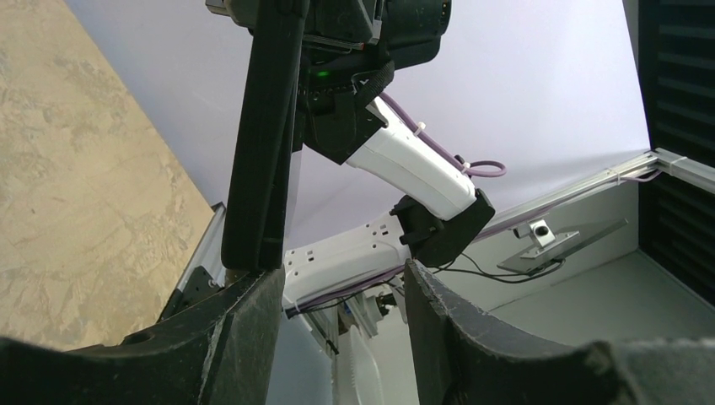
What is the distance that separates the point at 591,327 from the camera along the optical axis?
102.74 inches

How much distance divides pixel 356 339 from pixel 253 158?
1.30 metres

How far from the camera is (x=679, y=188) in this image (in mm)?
2404

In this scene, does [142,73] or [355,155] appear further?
[142,73]

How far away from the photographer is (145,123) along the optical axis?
63.5cm

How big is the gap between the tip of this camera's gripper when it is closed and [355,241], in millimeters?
343

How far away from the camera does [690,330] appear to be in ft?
7.70

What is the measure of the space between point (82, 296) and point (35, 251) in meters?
0.06

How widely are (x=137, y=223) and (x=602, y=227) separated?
0.81m

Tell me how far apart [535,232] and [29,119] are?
90.1cm

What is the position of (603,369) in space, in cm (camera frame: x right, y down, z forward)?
(2.3, 1.5, 3.4)

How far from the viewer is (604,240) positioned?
9.541ft

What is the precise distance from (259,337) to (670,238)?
337.7 centimetres

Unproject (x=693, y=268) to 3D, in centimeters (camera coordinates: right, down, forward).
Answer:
(229.6, 43.8, 249.0)

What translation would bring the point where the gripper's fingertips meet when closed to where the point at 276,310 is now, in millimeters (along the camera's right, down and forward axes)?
(-24, 14, -17)

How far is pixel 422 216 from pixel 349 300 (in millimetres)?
1067

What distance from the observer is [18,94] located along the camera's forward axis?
41.5 centimetres

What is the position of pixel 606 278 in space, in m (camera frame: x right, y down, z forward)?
(1.951, 0.579, 2.873)

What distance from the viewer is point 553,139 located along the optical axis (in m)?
0.78

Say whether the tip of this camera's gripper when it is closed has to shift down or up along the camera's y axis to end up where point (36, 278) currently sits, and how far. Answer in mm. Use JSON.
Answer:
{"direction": "down", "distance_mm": 48}

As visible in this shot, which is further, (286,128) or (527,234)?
(527,234)

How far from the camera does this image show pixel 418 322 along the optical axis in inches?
4.36

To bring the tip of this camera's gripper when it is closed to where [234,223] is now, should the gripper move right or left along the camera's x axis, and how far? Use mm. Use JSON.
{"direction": "left", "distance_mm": 30}

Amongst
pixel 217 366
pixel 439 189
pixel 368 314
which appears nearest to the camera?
pixel 217 366

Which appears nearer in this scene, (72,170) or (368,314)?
(72,170)

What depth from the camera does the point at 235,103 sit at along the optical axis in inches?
26.69

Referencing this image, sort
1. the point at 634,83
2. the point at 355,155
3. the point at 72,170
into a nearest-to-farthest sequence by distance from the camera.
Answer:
the point at 355,155
the point at 72,170
the point at 634,83
